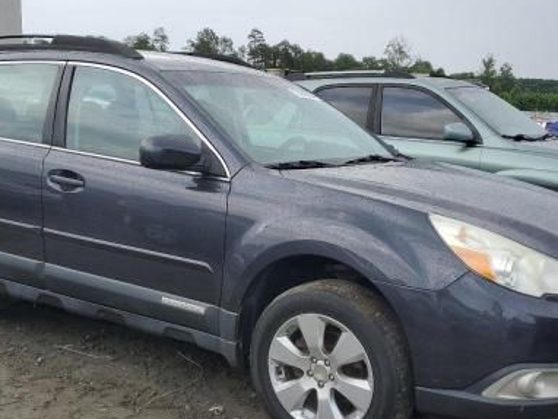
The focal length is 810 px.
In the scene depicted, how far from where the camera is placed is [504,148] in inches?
283

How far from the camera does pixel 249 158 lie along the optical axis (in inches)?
151

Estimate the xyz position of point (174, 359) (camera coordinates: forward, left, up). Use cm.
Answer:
(462, 60, -87)

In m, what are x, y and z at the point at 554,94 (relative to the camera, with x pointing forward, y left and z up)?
(43.65, -14.60, 6.09)

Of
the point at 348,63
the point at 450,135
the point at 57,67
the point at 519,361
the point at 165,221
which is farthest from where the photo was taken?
the point at 348,63

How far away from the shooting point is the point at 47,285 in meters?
4.42

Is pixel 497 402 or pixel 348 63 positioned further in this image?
pixel 348 63

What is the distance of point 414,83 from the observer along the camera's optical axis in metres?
7.71

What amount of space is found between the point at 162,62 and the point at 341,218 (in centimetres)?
155

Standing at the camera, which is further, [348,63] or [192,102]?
[348,63]

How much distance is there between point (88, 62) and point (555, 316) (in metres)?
2.78

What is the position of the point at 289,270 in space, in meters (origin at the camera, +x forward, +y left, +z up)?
(3.68, -0.05, -0.28)

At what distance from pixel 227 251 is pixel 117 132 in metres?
1.00

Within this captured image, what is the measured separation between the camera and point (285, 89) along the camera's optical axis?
478 centimetres

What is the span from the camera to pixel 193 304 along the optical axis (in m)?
3.83

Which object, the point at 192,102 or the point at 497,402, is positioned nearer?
the point at 497,402

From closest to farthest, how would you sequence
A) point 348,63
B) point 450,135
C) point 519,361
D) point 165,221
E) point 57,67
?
point 519,361 < point 165,221 < point 57,67 < point 450,135 < point 348,63

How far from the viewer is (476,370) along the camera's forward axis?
123 inches

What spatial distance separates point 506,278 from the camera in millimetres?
3153

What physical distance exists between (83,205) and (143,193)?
411mm

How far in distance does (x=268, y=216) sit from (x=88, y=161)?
1167mm

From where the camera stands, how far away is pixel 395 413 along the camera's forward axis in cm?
324

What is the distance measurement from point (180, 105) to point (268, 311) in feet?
3.79
